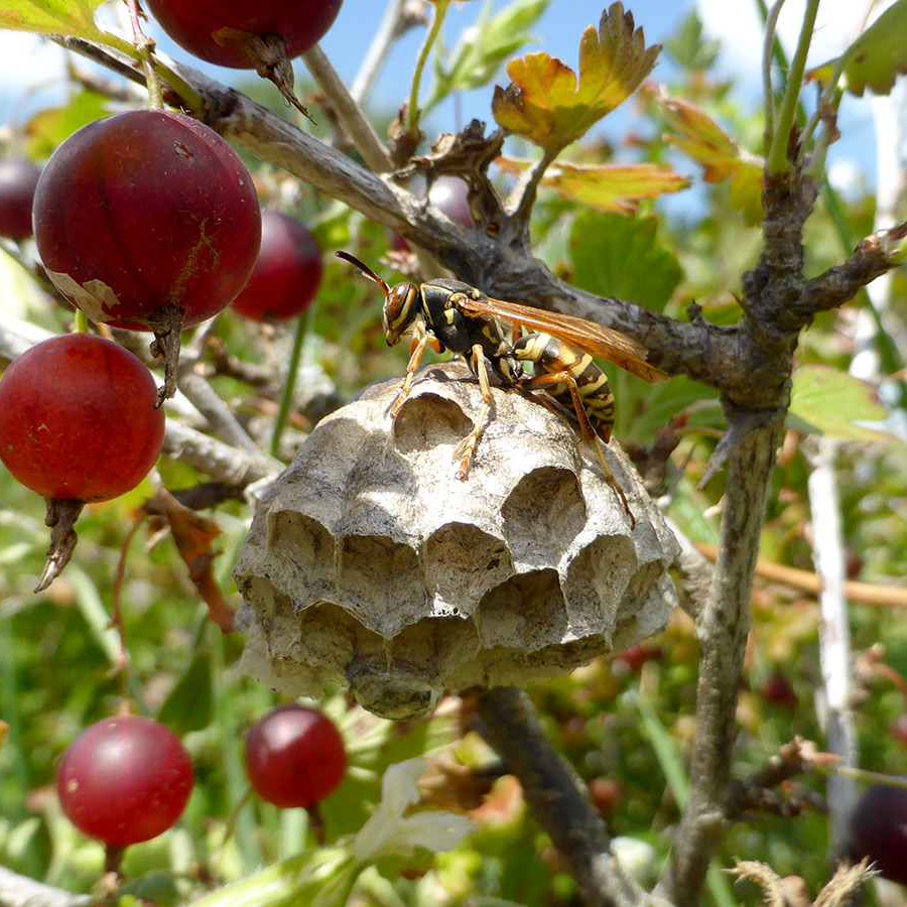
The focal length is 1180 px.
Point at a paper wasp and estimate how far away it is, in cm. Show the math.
Pixel: (511, 351)
Edge pixels: (338, 254), (656, 380)
Size in pixels = sqrt((656 - 338)**2 + (380 - 254)**2) = 342 px
True size ~ 2.4 cm
Depth = focal length * true size / size in pixels = 1180 * 2.4 / 342 = 8.3 cm
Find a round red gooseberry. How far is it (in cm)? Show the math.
Pixel: (147, 219)
Edge pixels: (36, 189), (256, 248)
Size in pixels = sqrt((256 - 36)**2 + (248 - 189)**2) = 228 px
True size ~ 1.1 cm
Depth = focal length * true size / size in pixels = 1180 * 1.1 / 228 = 5.7 cm
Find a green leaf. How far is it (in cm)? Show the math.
Pixel: (607, 183)
Edge pixels: (498, 162), (686, 186)
Size in pixels = sqrt((686 - 498)**2 + (186 - 162)**2) = 190 px
True size ~ 1.5 cm
Depth = focal length * true size / size in pixels = 1180 * 1.5 / 190 = 9.3 cm
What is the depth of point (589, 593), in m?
0.076
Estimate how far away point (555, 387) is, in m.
0.083
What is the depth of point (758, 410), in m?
0.071
